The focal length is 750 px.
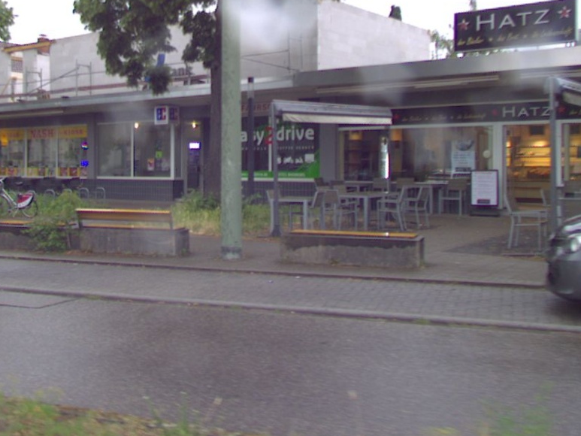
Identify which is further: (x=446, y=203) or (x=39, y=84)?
(x=39, y=84)

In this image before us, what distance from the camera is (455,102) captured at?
68.6 feet

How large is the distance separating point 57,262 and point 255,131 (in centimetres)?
1779

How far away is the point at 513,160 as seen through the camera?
2134 cm

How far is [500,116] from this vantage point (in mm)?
20500

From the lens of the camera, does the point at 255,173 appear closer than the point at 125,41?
No

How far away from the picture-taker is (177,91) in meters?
23.7

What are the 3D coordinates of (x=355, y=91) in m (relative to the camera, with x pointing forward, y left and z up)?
(20.98, -1.70, 3.39)

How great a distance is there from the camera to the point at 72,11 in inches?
667

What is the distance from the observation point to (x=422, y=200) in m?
21.5

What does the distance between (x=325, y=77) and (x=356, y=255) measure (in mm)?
10993

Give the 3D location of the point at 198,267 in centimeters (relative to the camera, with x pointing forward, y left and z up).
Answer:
(1112, 137, -72)

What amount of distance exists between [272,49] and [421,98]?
15.9 feet

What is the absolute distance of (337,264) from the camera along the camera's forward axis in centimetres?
1115

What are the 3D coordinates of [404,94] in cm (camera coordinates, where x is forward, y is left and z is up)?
(2158, -311, 336)

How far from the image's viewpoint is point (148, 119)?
26637 millimetres

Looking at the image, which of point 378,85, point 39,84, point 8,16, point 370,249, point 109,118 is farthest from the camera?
point 39,84

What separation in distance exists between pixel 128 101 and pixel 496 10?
1212 centimetres

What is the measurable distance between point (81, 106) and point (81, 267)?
16473 millimetres

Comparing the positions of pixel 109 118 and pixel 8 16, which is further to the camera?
pixel 109 118

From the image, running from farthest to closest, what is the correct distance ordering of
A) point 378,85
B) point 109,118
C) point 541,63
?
point 109,118
point 378,85
point 541,63

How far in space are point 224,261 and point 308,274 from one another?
5.25 feet

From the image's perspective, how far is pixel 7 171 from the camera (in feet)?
103
